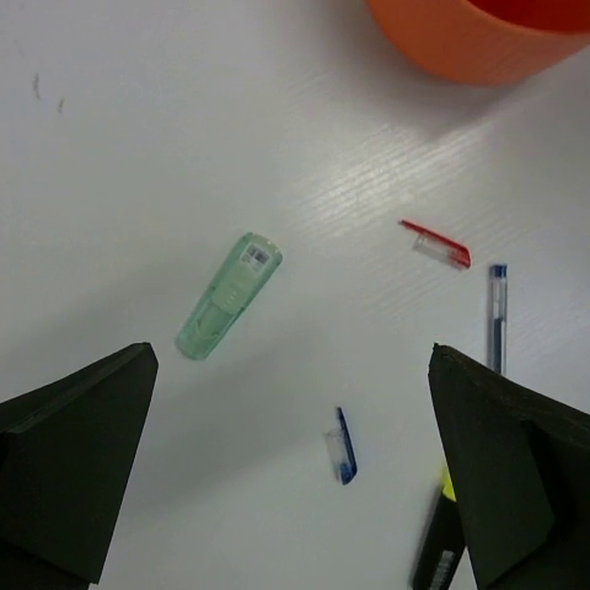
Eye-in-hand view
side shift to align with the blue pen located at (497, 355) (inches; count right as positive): 5
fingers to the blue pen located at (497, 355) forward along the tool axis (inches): 4
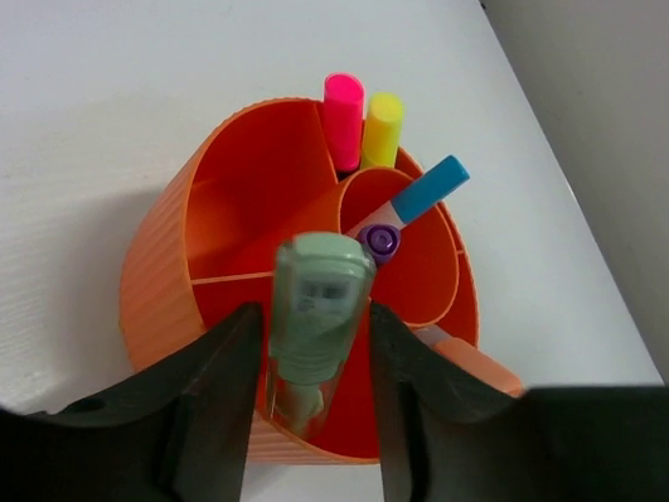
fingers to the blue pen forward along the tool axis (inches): 2
